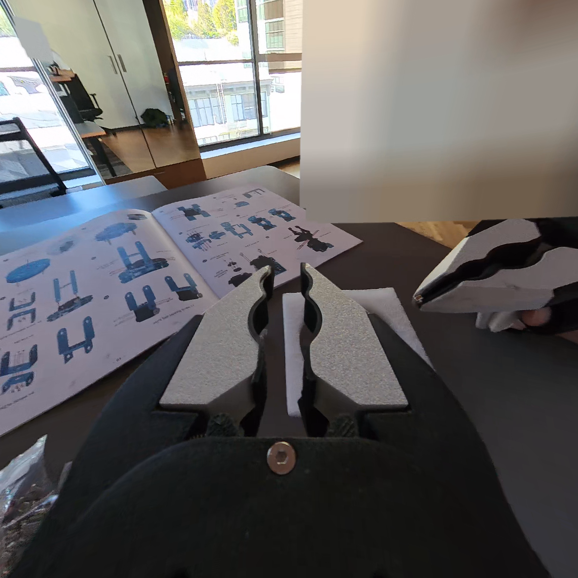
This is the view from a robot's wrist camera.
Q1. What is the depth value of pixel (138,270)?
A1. The depth is 0.282 m.

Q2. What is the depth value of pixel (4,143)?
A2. The depth is 1.495 m.

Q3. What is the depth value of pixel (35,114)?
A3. The depth is 2.204 m.

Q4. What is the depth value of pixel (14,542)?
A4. The depth is 0.132 m.

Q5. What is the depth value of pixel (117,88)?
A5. The depth is 1.978 m.

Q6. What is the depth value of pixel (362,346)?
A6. The depth is 0.081 m.

